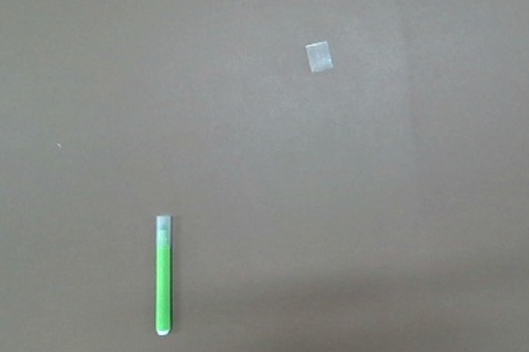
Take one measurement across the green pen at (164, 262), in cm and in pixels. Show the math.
Physical size ≈ 12.7 cm
Edge pixels: (164, 216), (164, 334)
Size in pixels = 334 - 216 = 118 px
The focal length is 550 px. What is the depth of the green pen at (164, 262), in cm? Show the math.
Distance = focal length · physical size / size in pixels = 550 · 12.7 / 118 = 59.2 cm
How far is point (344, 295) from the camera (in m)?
0.575
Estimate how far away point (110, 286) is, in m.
0.583
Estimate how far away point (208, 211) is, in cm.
57.6
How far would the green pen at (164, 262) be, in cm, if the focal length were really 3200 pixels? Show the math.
Distance = focal length · physical size / size in pixels = 3200 · 12.7 / 118 = 344.4 cm
